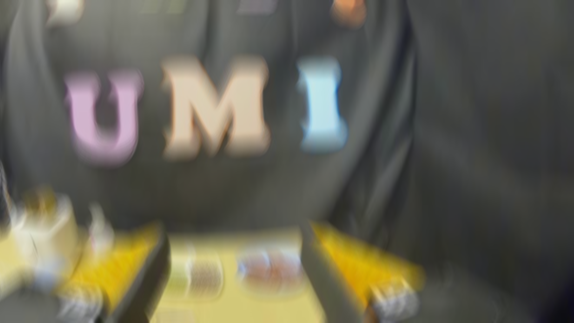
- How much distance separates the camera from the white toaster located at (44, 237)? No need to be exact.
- Around 40 centimeters
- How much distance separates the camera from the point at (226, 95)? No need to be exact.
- Around 86 centimeters
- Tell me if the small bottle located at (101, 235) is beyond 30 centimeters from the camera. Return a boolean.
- True
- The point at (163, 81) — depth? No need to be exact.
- Around 80 centimeters
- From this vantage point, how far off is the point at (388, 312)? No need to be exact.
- Around 7 centimeters
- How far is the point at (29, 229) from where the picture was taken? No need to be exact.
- Around 38 centimeters
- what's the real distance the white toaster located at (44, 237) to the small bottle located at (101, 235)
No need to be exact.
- Around 15 centimeters
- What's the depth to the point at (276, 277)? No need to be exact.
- Around 60 centimeters
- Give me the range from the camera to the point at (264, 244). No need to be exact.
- Around 80 centimeters
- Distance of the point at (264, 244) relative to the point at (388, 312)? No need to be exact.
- Around 77 centimeters
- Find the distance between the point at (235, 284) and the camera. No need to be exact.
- Around 58 centimeters
